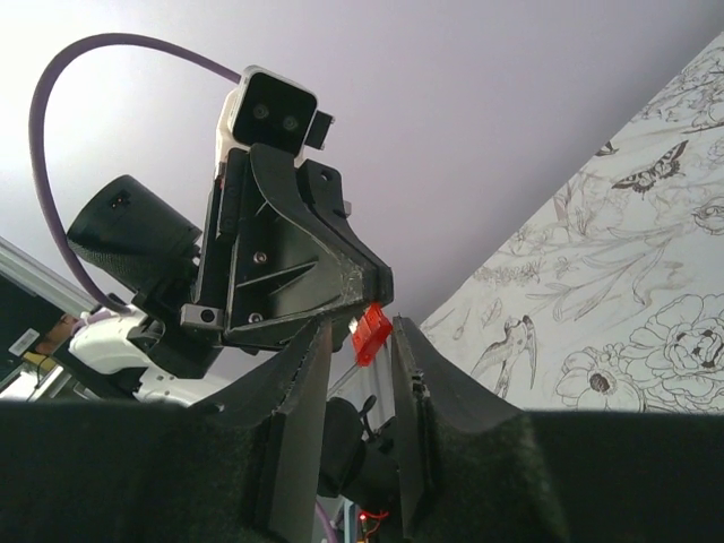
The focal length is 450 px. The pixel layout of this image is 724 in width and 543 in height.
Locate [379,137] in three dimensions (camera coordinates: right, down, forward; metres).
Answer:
(0.021, -0.203, 0.659)

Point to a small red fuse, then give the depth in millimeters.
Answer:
[371, 333], 144 millimeters

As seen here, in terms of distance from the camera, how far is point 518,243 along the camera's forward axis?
2.165 ft

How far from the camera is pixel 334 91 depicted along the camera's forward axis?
2.067ft

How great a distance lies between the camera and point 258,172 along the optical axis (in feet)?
0.703

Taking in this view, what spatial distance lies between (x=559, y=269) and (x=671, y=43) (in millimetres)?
378

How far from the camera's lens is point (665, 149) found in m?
0.532

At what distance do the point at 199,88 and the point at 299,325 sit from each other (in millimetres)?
558

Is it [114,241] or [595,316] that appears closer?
[114,241]

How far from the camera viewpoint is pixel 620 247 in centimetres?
48.7

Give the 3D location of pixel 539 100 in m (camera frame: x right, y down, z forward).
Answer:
(0.253, -0.254, 0.644)

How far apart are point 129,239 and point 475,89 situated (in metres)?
0.535

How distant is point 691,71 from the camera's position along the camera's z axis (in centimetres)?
59.3

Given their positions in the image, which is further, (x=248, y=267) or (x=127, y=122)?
(x=127, y=122)

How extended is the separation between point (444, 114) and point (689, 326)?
0.424m

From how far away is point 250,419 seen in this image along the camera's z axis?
6.5cm

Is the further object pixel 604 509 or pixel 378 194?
pixel 378 194

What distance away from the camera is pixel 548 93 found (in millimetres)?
639
